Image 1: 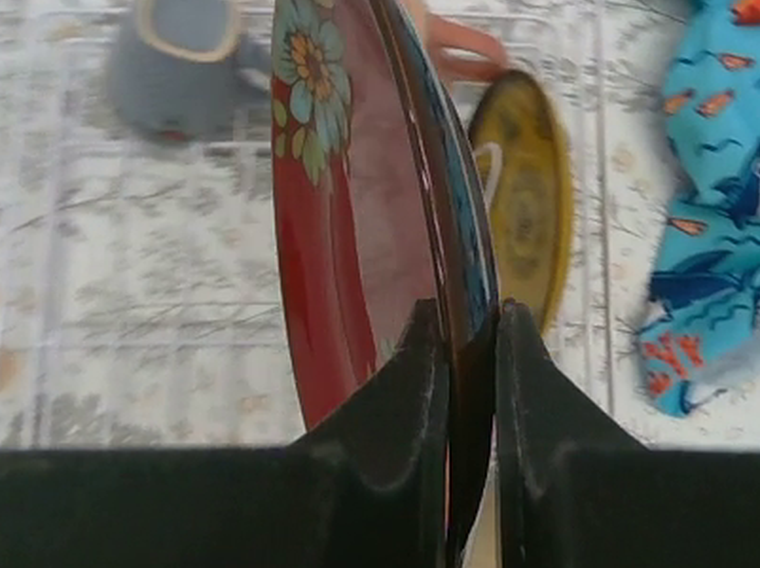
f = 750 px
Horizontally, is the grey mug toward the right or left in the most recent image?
Left

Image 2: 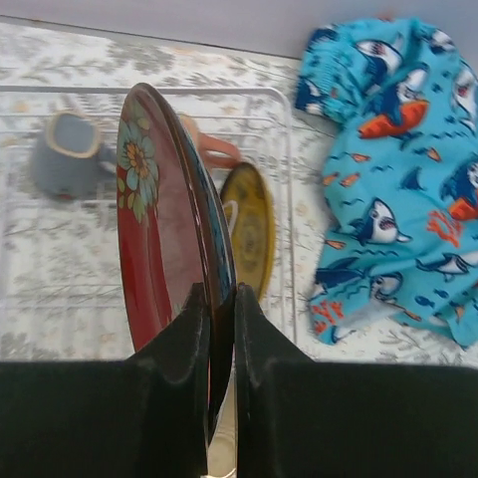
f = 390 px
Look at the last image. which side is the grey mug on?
Left

